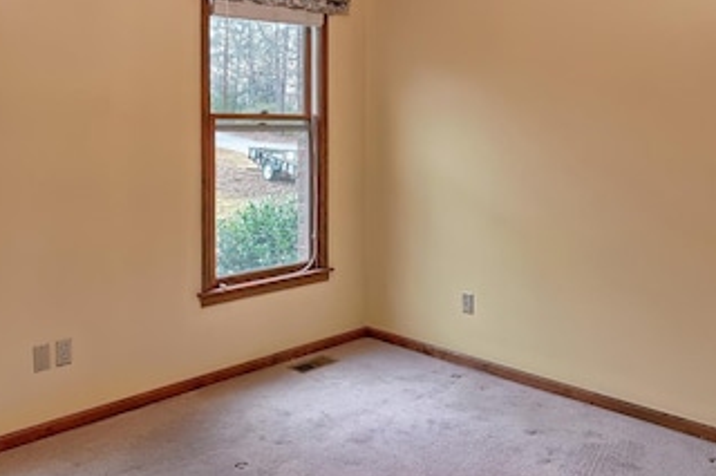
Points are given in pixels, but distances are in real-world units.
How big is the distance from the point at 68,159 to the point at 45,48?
50cm

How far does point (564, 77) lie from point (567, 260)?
0.90m

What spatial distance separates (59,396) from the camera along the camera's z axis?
299 centimetres

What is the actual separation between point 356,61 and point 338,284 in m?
1.41

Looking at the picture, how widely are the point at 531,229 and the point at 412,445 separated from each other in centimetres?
126

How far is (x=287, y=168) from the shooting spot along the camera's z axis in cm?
388

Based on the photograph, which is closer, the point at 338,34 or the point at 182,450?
the point at 182,450

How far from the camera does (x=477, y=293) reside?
148 inches

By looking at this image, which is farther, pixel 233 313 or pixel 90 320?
pixel 233 313

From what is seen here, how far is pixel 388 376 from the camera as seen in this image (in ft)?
12.1

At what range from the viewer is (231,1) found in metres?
3.36

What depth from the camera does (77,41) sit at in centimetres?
282

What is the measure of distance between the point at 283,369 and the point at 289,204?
36.8 inches

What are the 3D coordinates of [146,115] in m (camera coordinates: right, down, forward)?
(-1.03, -0.60, 3.12)

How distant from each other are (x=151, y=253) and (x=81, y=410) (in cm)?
76

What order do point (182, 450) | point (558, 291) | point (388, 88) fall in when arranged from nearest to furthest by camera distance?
point (182, 450)
point (558, 291)
point (388, 88)

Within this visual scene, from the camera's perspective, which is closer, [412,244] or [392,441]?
[392,441]

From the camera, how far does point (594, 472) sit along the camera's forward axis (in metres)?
2.74

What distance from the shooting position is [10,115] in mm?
2667

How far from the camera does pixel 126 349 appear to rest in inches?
126

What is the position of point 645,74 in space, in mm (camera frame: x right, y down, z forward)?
(1294, -747, 3007)

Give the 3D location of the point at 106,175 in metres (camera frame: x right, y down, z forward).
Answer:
(-1.17, -0.30, 3.01)

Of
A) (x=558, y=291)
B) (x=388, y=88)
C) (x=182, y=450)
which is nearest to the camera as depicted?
(x=182, y=450)
